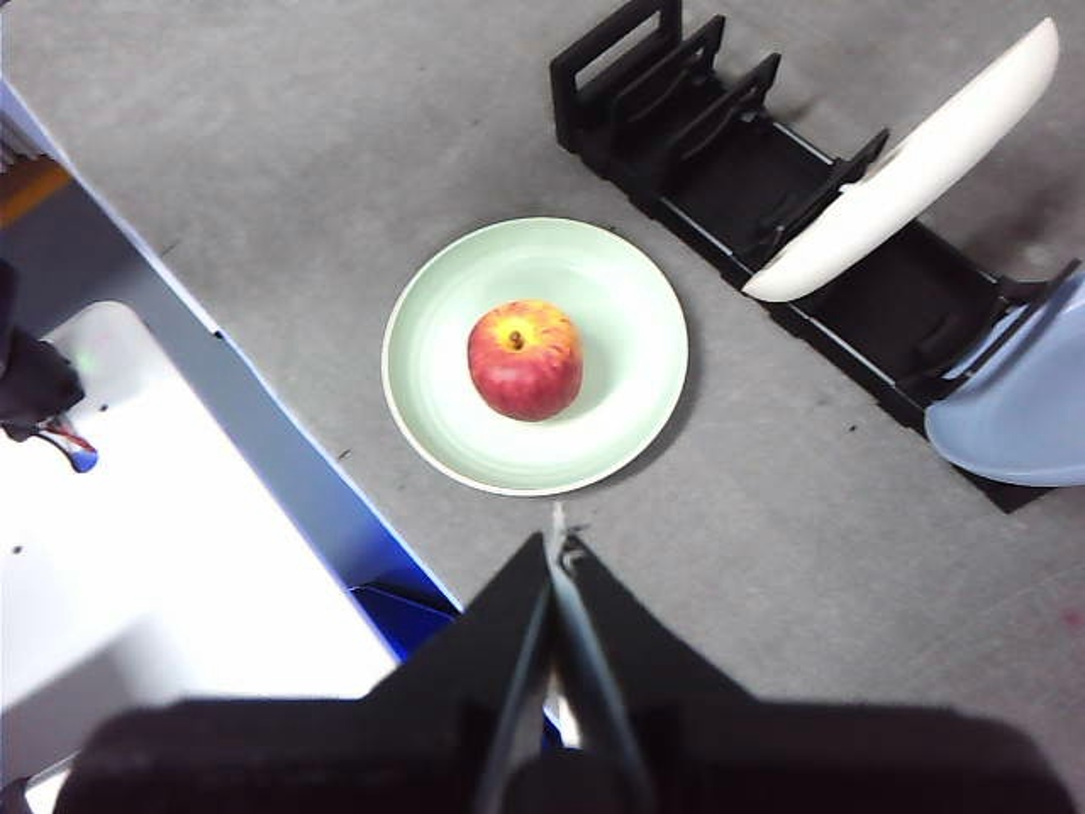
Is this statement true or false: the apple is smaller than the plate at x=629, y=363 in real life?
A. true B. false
A
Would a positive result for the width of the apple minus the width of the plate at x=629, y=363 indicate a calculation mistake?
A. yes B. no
A
